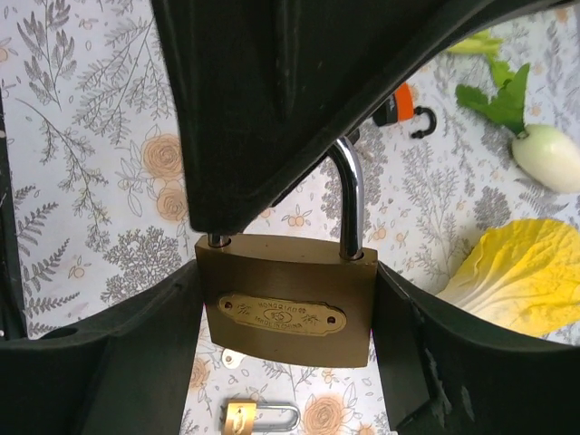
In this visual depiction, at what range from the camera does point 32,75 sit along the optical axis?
0.27 m

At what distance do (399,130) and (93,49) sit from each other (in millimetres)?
304

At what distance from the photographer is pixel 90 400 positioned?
61mm

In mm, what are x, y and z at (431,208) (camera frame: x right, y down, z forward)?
(162, -14, 407)

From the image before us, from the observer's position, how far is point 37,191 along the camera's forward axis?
0.27 m

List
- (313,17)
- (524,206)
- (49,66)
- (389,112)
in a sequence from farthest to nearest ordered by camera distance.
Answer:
(524,206) > (389,112) > (49,66) > (313,17)

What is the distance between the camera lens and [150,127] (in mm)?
302

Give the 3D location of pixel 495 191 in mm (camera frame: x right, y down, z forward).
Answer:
(258, -38, 445)

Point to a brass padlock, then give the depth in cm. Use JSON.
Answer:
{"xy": [288, 317], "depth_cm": 13.1}

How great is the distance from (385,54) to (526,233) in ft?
1.24

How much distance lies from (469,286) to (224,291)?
30.3cm

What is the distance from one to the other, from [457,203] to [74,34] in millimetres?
417

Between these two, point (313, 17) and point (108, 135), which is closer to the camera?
point (313, 17)

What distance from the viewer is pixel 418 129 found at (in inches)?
15.89

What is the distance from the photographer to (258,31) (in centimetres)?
6.7

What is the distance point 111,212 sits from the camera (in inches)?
11.35

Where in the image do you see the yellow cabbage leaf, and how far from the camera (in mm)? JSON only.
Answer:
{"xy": [520, 272], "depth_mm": 342}

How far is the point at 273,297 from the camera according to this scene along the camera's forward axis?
12.9cm
